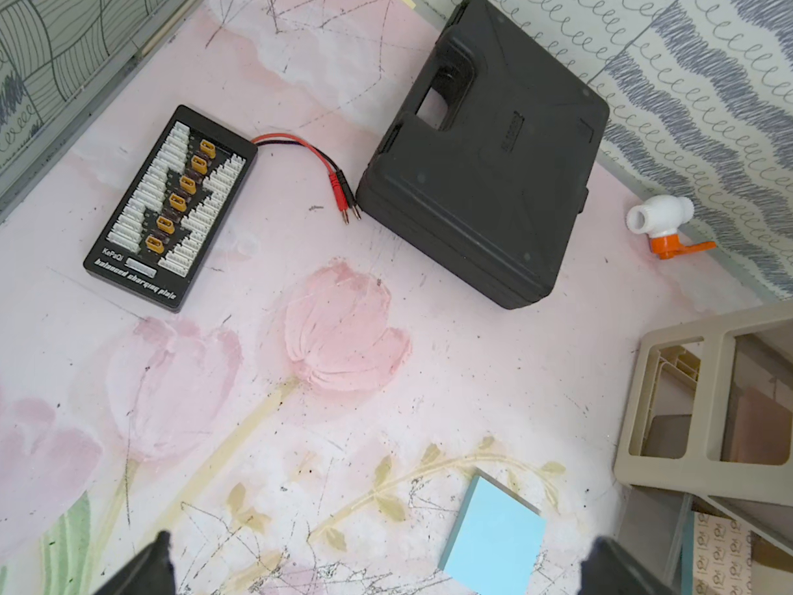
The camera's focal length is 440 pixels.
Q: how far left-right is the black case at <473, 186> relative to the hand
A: Looks like 7.8 cm to the right.
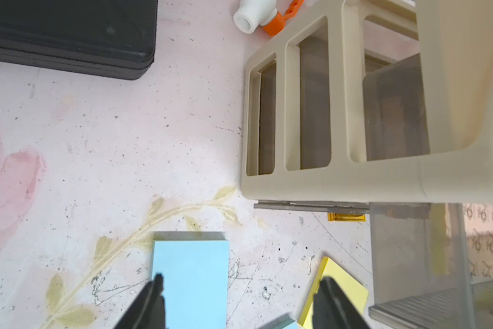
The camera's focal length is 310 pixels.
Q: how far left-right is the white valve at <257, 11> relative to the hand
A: Looks like 2.0 cm to the right.
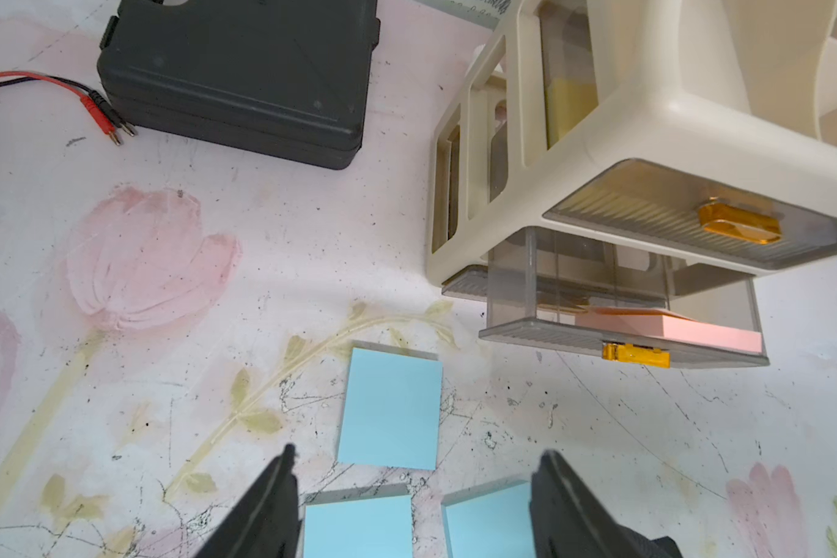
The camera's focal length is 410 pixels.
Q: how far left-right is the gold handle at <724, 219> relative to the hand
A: Looks like 15.2 cm to the right.
